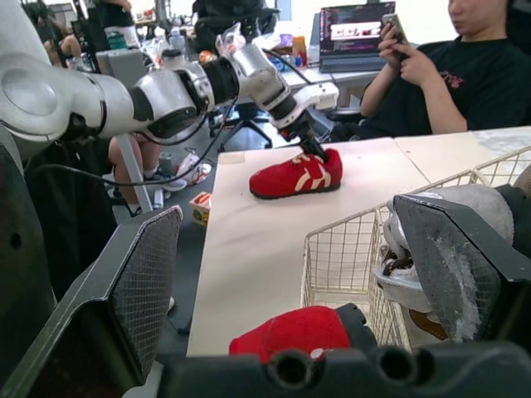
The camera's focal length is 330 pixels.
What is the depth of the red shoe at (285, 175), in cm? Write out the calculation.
Physical size ≈ 16.0 cm
Opposite edges: (249, 181), (342, 168)
Apparent size = √((342 - 249)² + (181 - 168)²) = 94 px
Distance = focal length · physical size / apparent size = 330 · 16.0 / 94 = 56.2 cm
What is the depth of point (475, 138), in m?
0.689
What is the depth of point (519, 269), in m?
0.060
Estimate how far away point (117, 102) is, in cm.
34.9
